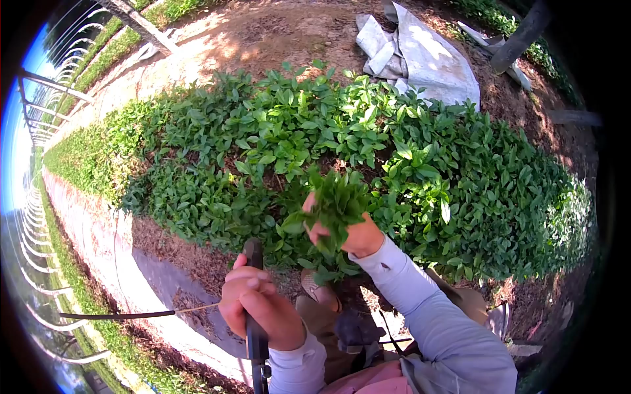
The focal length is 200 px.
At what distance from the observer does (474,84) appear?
0.569 meters

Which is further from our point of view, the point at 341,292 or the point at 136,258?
the point at 136,258

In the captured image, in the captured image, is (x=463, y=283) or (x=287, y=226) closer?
(x=287, y=226)

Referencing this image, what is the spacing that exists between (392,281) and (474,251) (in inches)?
19.45

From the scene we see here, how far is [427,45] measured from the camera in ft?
2.006

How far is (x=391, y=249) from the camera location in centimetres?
28.0

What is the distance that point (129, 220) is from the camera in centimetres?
102.0

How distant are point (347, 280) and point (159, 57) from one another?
1942 mm

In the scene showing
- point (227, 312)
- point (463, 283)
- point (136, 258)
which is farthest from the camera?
point (136, 258)

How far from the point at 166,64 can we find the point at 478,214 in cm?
188.2

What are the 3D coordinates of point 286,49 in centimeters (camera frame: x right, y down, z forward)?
(-8.0, -70.5, 78.3)

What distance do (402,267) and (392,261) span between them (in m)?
0.029

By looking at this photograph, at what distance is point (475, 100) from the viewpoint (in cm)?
59.4

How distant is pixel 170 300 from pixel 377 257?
107.5 centimetres

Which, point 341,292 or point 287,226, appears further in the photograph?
point 341,292

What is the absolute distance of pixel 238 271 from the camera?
0.191 metres

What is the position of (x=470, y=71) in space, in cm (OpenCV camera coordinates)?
(80.8, -60.4, 57.2)

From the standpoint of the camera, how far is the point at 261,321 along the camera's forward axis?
0.155 m

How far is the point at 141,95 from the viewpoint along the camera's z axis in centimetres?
100.7

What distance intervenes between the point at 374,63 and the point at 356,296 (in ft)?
3.117

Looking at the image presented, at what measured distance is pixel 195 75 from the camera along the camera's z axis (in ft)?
2.906

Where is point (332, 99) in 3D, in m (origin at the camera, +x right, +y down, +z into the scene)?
(0.089, -0.286, 0.544)

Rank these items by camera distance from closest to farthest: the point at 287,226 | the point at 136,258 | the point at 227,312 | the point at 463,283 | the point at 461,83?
1. the point at 227,312
2. the point at 287,226
3. the point at 461,83
4. the point at 463,283
5. the point at 136,258
